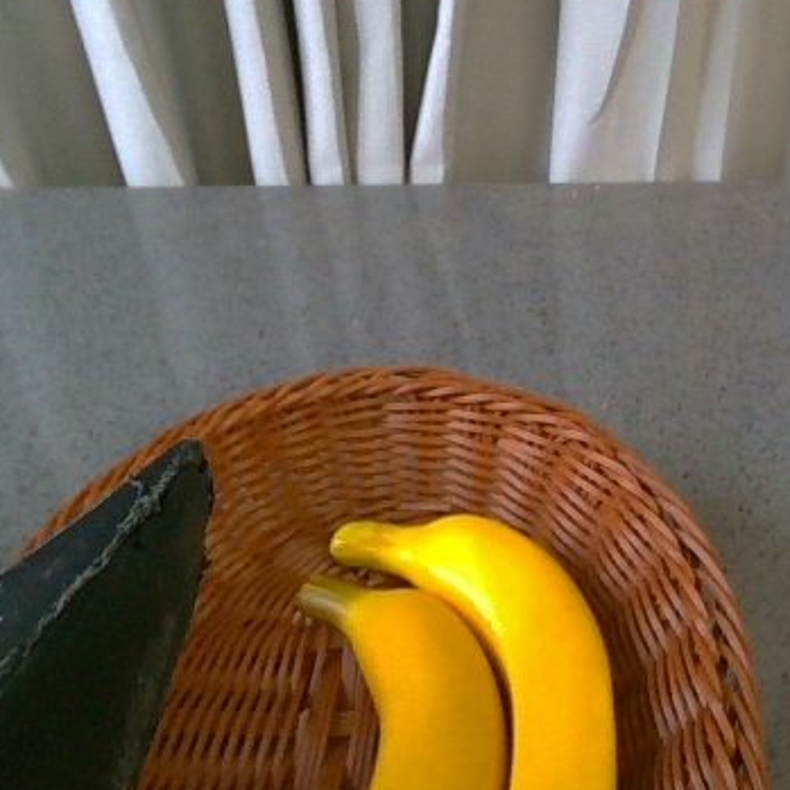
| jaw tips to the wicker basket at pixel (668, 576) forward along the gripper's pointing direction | 0.130 m |
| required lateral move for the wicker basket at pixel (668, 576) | Right |
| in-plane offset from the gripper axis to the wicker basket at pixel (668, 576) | 0.044 m to the right, 0.166 m down |
